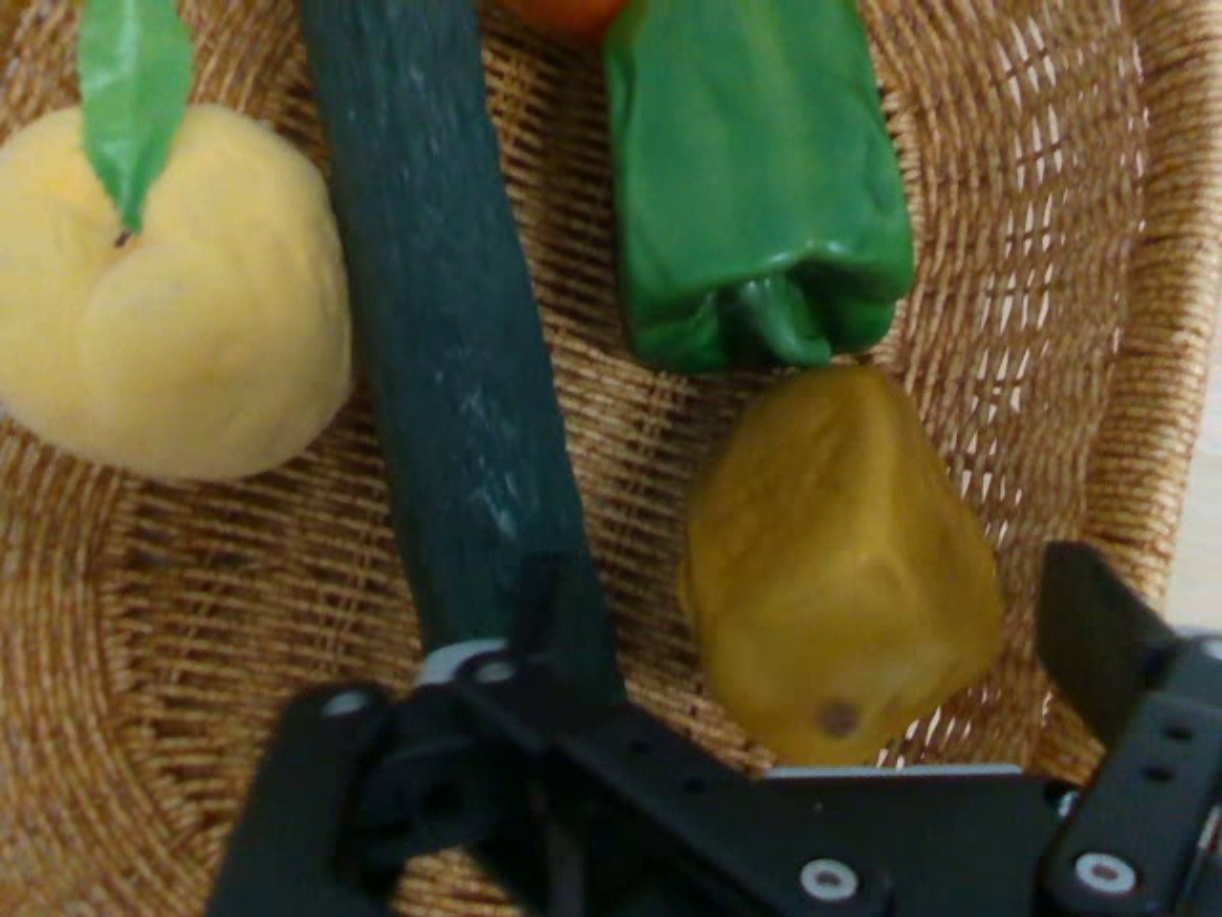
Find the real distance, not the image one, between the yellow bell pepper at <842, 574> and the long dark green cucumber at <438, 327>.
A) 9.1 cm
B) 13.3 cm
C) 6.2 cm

A)

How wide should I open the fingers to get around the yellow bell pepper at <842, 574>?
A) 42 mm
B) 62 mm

B)

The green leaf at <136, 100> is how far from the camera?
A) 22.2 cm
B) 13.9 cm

A)

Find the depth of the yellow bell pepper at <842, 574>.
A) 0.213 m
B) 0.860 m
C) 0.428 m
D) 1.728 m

A)

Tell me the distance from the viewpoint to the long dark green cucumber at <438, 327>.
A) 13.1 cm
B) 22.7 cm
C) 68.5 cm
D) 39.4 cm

B)

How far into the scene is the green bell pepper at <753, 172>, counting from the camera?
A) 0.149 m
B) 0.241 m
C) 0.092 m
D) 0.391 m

B)

